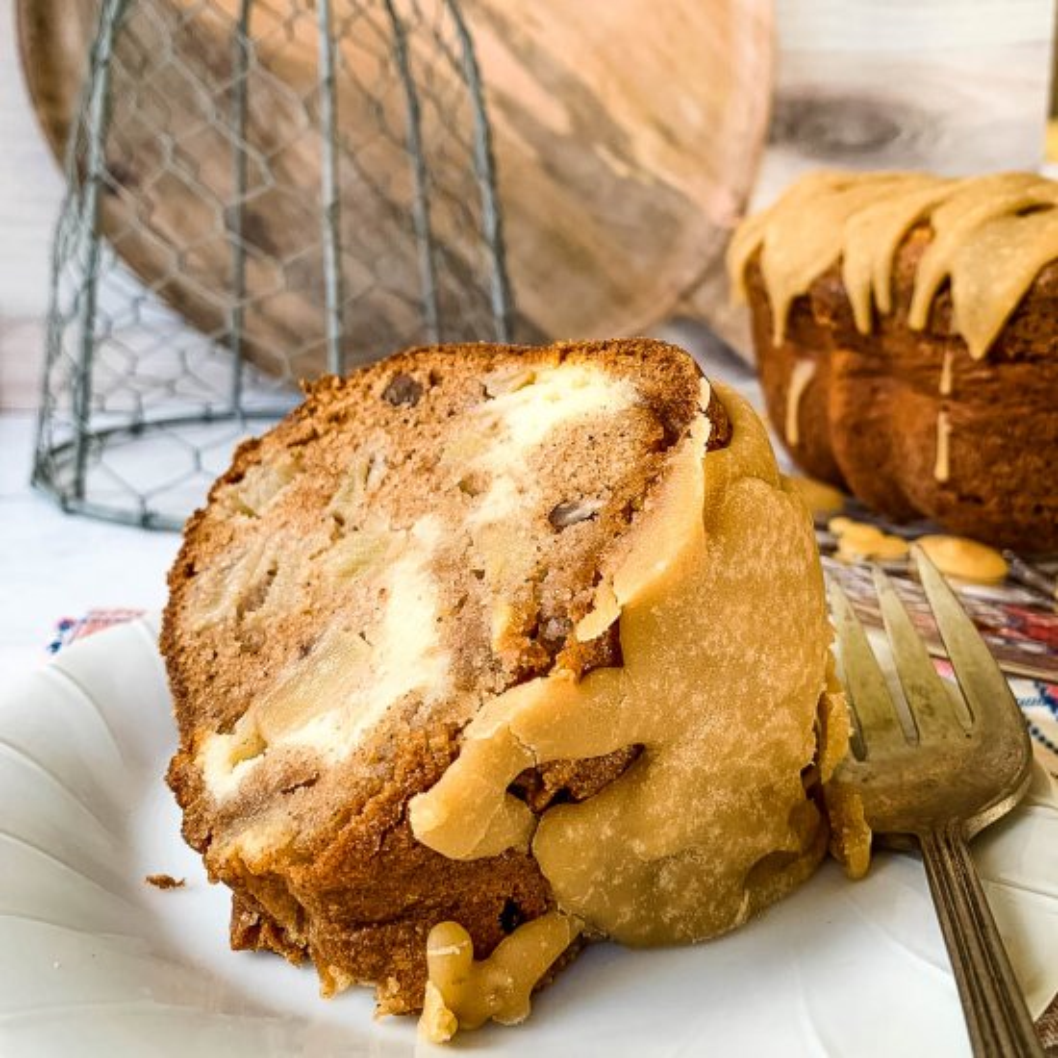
[request] How far does the camera sit from the fork tine located at (968, 651)? Tell me briefly.
[reply] 0.294 metres, roughly.
